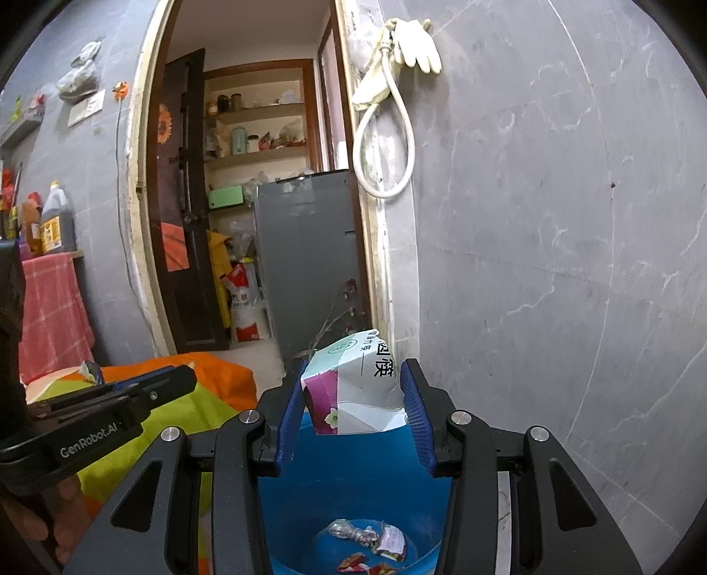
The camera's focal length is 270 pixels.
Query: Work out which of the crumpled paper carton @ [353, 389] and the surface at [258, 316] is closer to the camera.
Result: The crumpled paper carton @ [353, 389].
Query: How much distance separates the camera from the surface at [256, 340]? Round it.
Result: 159 centimetres.
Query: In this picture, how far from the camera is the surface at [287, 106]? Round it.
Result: 164 centimetres.
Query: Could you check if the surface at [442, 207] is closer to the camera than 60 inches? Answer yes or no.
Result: Yes.
